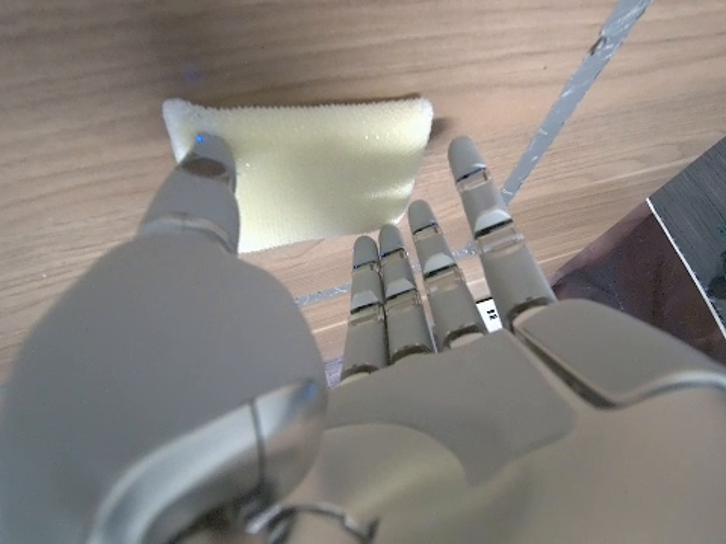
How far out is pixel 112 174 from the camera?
0.137m

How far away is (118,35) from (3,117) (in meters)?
0.045

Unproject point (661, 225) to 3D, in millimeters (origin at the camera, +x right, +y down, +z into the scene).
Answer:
(522, -74, 560)

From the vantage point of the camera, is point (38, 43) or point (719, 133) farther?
point (719, 133)

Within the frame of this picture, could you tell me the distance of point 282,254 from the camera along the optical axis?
224 mm

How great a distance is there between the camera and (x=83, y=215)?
15.0cm

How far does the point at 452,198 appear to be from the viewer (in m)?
0.228

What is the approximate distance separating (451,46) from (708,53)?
0.166m

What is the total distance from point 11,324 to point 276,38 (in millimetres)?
216

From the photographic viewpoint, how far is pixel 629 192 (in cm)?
31.8

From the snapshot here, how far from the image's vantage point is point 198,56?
0.362ft

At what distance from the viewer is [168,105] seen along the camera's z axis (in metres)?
0.119

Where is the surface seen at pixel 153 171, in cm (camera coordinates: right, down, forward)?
(-8.4, -3.7, 14.1)

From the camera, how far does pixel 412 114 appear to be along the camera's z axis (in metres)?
0.143

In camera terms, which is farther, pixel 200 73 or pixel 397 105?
pixel 397 105

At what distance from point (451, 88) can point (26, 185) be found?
0.554 ft
